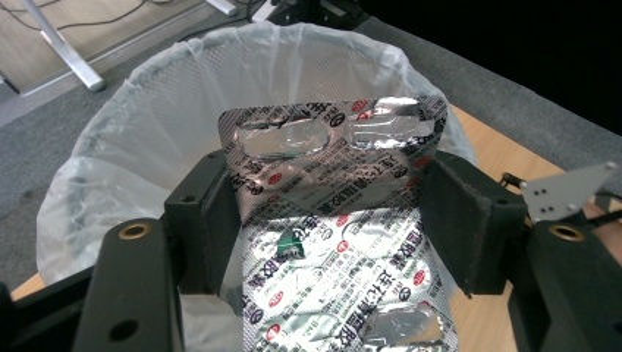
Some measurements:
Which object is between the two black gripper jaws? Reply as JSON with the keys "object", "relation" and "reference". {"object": "silver foil blister pack", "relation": "between", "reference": "black gripper jaws"}
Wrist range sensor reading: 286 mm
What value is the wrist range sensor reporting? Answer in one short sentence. The wrist range sensor reports 286 mm.
How far into the scene is pixel (178, 47), counting from the camera? A rough figure will do. 23 centimetres
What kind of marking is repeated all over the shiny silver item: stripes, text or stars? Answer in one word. Text
Between pixel (30, 181) and the single lined bin at (138, 132), which is further from where the shot was taken? Pixel (30, 181)
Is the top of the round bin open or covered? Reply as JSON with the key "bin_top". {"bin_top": "open"}
